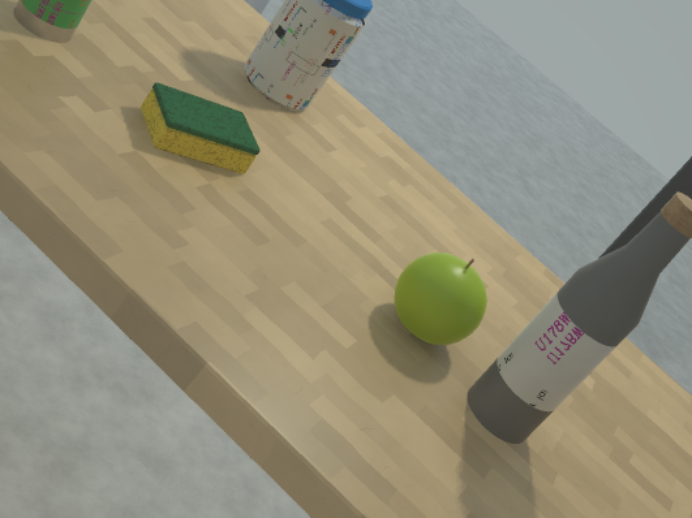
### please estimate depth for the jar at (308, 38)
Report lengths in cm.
96.1 cm

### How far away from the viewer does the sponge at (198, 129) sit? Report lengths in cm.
80.6 cm

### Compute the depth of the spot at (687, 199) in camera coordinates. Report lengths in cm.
69.6 cm

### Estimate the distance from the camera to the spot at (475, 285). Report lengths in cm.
78.7 cm

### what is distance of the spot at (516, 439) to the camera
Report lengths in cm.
77.5 cm

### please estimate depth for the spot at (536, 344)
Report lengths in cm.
74.1 cm

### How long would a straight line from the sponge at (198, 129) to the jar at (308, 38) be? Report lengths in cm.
20.7 cm

